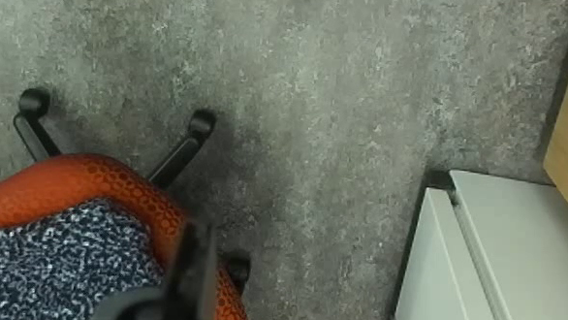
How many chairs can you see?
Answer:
One chair.
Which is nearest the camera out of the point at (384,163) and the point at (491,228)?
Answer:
the point at (491,228)
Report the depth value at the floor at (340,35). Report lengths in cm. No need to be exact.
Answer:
139 centimeters
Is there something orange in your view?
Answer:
Yes, there is an orange, curved item on the left side.
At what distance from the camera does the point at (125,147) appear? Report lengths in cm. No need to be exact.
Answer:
154 centimeters
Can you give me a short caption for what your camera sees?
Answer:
A mottled grey floor with an orange-trimmed office chair on the left and white furniture at the lower right.
